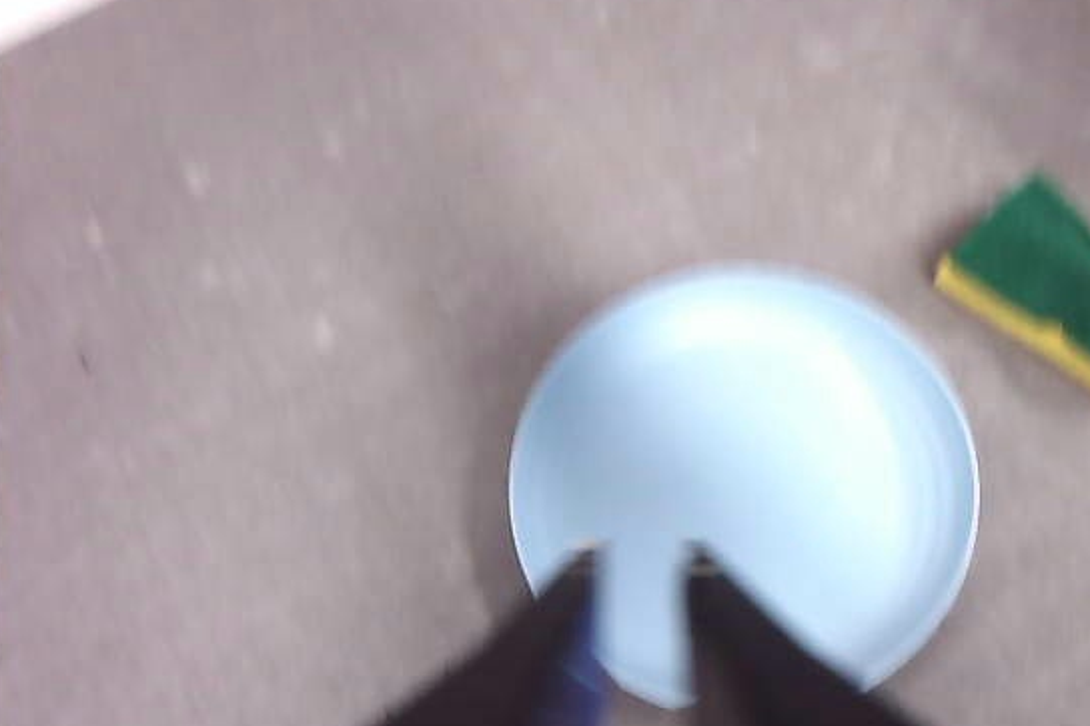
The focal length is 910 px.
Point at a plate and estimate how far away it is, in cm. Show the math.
Pixel: (746, 480)
Opposite edges: (509, 506), (975, 462)
Apparent span = √((975 − 509)² + (506 − 462)²) = 468 px
Actual span ≈ 20.3 cm
Depth = focal length × actual span ÷ apparent span = 910 × 20.3 ÷ 468 = 39.5 cm
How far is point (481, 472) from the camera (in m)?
0.437
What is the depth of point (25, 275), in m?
0.528
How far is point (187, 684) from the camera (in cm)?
40.5
